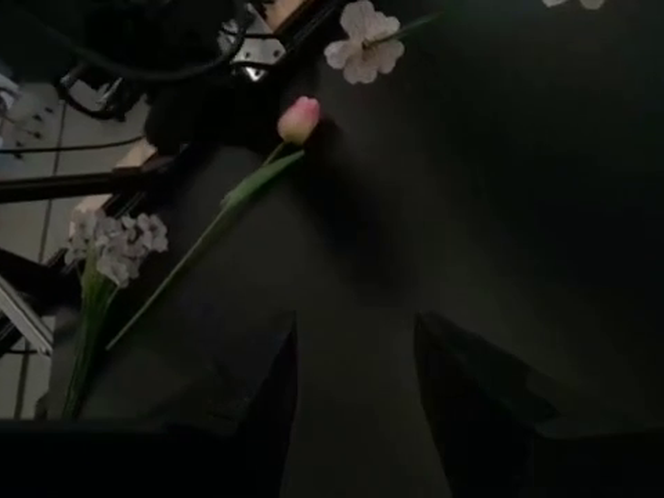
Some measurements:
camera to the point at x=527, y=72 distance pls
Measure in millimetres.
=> 322 mm.
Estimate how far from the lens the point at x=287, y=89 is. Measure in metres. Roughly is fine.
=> 0.49 m.
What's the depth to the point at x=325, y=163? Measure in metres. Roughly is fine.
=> 0.40 m.
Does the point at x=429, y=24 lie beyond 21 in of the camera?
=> No.
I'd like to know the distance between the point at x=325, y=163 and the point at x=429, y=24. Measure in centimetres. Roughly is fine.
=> 16 cm.
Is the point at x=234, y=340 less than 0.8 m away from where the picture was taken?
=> Yes.
